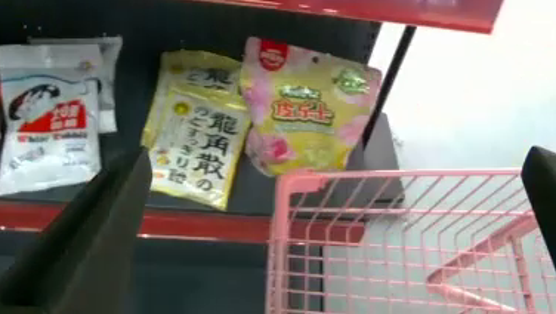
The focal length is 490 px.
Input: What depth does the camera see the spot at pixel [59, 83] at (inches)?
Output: 28.2
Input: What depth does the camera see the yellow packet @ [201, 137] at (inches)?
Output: 28.5
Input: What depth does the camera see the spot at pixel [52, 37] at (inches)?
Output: 32.0
